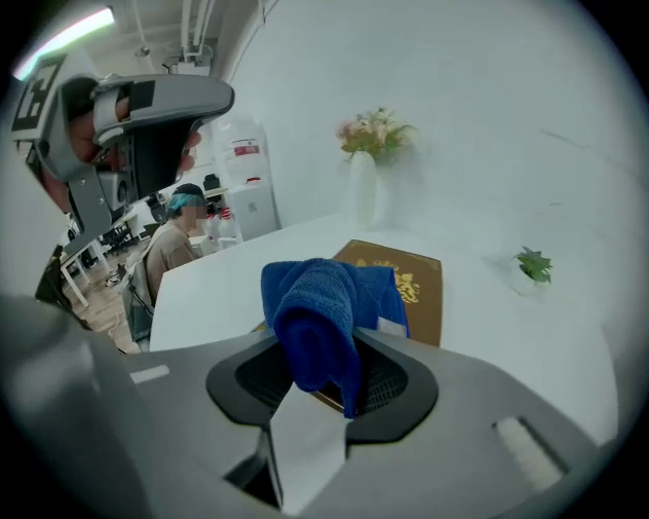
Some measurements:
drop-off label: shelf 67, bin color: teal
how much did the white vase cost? i can't tell its price from the photo.
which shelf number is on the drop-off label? shelf 67
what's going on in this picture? a gripper is over a white table with a blue towel on or near a brown and gold item, a vase of flowers and a small plant, while someone sits in the background.
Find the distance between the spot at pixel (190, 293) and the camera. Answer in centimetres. 23.2
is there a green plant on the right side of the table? yes, there's a small green plant there.
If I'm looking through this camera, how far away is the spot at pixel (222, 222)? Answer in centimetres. 171.8
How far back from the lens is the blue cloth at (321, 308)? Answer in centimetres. 8.1
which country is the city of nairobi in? nairobi is in kenya.
